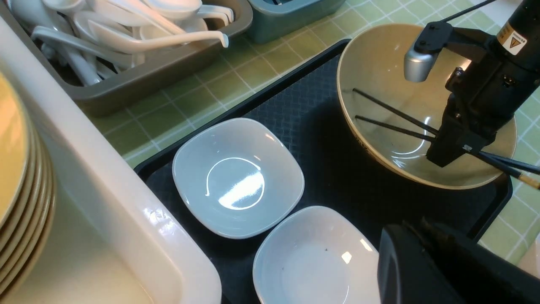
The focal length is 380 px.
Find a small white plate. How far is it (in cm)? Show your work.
Pixel: (238, 176)
Endpoints: (204, 131), (271, 227)
Apparent span = sqrt((271 - 204)**2 + (227 - 131)**2) = 117 px
Real span ~ 12.4 cm
Depth = focal length * real span / apparent span = 380 * 12.4 / 117 = 40.3 cm
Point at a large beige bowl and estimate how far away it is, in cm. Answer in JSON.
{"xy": [370, 69], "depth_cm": 48.2}
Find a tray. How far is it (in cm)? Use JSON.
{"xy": [295, 107], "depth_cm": 48.6}
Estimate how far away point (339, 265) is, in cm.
39.6
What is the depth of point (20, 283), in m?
0.259
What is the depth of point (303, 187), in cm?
40.4
